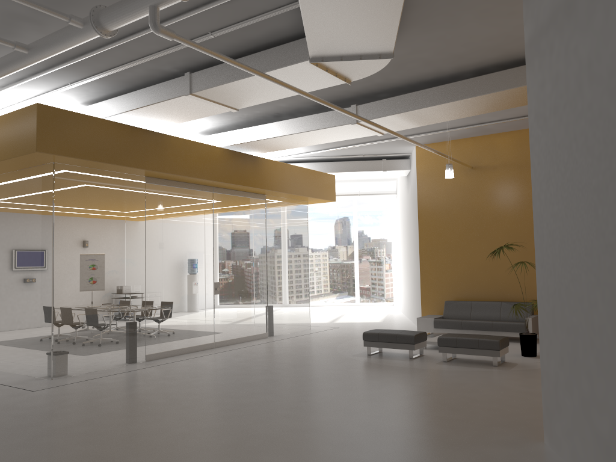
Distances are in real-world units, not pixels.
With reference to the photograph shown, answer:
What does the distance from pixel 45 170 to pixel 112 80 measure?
1.74m

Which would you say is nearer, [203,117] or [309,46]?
[309,46]

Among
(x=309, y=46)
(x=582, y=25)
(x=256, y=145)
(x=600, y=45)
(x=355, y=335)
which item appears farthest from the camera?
(x=355, y=335)

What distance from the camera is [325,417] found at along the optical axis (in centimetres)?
569

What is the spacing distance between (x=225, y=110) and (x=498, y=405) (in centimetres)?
575

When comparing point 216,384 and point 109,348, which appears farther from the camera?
point 109,348

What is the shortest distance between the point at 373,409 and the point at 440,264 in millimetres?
7160

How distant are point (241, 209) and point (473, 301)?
18.1 feet

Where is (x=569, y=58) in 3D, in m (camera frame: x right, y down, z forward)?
(1.97, -1.30, 4.02)

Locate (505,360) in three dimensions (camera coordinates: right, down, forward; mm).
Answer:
(3186, 2087, 8627)

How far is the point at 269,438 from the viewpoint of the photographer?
505 centimetres

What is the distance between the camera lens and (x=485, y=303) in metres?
11.6

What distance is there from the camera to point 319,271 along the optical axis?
2115cm

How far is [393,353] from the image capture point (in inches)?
381

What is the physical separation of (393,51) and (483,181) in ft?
21.9

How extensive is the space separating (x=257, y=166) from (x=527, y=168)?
5.84m

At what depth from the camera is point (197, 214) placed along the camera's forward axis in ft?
34.7

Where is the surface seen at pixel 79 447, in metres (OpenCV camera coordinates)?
(-2.10, 1.99, 4.90)

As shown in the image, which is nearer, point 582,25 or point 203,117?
point 582,25

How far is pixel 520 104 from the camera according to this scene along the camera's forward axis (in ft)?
27.5

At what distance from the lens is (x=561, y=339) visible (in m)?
4.31

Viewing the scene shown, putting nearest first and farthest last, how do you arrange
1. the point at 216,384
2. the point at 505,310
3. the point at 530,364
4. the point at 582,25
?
the point at 582,25 < the point at 216,384 < the point at 530,364 < the point at 505,310

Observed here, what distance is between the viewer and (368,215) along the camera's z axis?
21.1 metres
